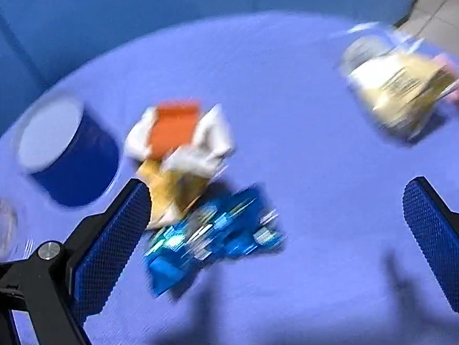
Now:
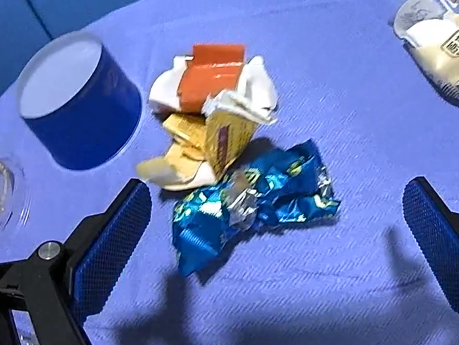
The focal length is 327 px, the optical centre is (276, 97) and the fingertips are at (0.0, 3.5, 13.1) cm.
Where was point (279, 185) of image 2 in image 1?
[226, 223]
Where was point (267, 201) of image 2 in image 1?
[218, 236]
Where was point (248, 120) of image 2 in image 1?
[203, 168]
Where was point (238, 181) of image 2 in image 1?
[197, 219]
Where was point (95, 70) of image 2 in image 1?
[76, 129]
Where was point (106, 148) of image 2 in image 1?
[92, 190]
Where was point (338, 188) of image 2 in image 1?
[282, 222]
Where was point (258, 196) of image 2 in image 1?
[212, 232]
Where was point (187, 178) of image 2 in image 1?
[159, 215]
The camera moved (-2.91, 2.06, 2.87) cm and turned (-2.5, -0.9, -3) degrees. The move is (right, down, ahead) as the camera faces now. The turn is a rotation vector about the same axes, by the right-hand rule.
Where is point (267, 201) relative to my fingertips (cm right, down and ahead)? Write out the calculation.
Same point in image 1: (218, 236)
Lens distortion: too large to triangulate
Depth by eye ≈ 13.9 cm
Right of the camera = (x − centre x) × depth / focal length = (267 − 276) × 13.9 / 327 = -0.4 cm
Down from the camera = (y − centre y) × depth / focal length = (201 − 97) × 13.9 / 327 = 4.4 cm
Offset = (right, down, depth) − fingertips = (-0.4, 4.4, 13.9) − (0.0, 3.5, 13.1) = (-0.4, 0.9, 0.8) cm
Is that point where the fingertips would close? maybe
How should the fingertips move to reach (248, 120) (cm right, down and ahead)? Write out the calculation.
Same point in image 1: (203, 168)
Lens distortion: too large to triangulate
Depth by eye ≈ 15.2 cm
Right of the camera = (x − centre x) × depth / focal length = (248 − 276) × 15.2 / 327 = -1.3 cm
Down from the camera = (y − centre y) × depth / focal length = (120 − 97) × 15.2 / 327 = 1.1 cm
Offset = (right, down, depth) − fingertips = (-1.3, 1.1, 15.2) − (0.0, 3.5, 13.1) = (-1.3, -2.4, 2.1) cm
Is that point where the fingertips would close? no
